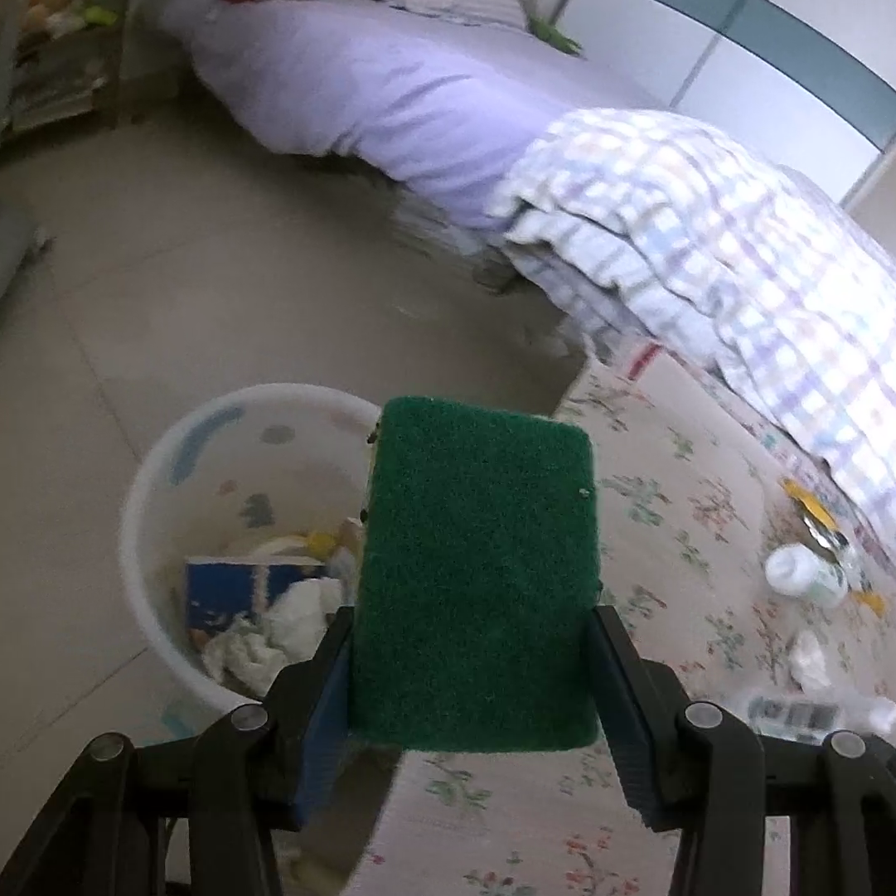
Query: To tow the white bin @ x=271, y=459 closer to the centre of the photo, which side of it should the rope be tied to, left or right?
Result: right
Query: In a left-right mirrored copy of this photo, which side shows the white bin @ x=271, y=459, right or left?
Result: right
